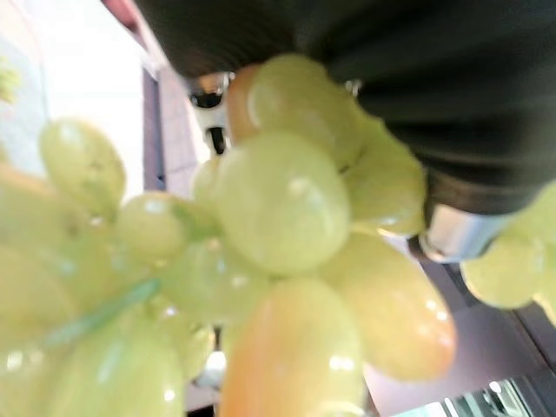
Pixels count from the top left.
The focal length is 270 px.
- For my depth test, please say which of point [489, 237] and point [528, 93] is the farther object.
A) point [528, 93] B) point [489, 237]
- B) point [489, 237]
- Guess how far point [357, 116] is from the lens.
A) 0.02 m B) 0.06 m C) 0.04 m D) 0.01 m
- B) 0.06 m
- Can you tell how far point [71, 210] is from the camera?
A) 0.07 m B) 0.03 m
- A) 0.07 m
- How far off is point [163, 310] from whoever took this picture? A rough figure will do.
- 0.06 m
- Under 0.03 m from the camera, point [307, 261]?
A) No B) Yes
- A) No
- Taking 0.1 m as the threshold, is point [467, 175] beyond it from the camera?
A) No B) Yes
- A) No
